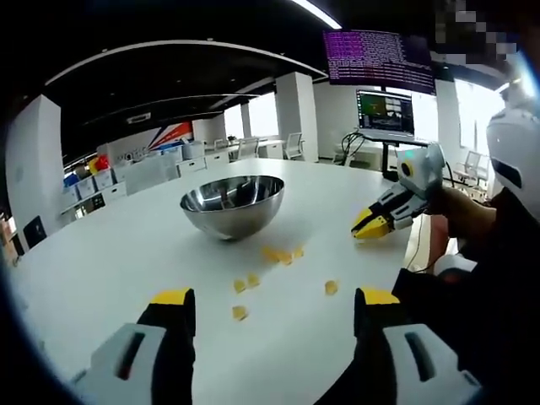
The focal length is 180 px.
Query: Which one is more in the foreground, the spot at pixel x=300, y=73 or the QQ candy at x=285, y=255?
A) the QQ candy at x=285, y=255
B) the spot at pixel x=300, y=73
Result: A) the QQ candy at x=285, y=255
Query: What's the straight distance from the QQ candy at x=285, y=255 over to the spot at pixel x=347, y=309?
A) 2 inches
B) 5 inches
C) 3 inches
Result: B) 5 inches
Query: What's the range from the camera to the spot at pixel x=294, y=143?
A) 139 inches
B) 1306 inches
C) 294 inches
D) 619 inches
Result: A) 139 inches
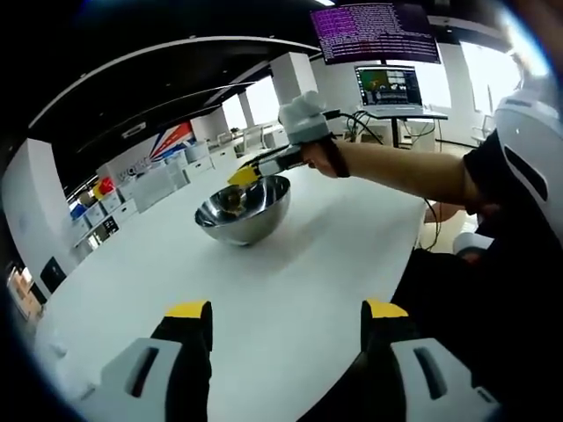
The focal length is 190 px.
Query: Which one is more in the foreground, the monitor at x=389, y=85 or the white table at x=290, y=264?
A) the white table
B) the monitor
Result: A) the white table
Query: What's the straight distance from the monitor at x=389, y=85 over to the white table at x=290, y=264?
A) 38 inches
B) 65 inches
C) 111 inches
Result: A) 38 inches
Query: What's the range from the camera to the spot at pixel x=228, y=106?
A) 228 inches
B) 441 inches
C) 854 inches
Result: A) 228 inches
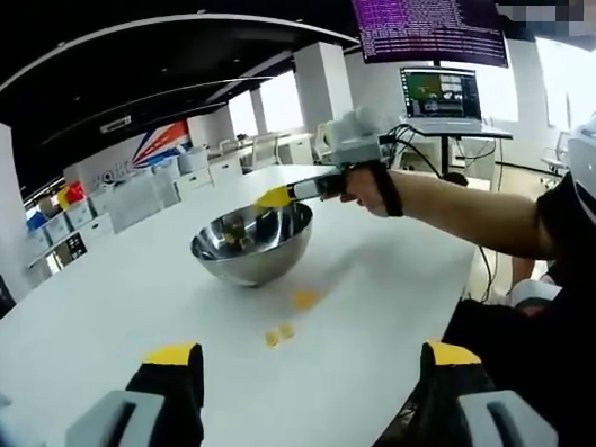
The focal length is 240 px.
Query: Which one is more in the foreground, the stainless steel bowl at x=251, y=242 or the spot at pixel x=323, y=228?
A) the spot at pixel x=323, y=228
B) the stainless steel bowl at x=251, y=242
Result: B) the stainless steel bowl at x=251, y=242
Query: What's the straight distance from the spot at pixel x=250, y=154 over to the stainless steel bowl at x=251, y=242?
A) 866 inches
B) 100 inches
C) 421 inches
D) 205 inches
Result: B) 100 inches
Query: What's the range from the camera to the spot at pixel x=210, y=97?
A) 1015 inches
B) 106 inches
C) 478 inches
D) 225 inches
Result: D) 225 inches
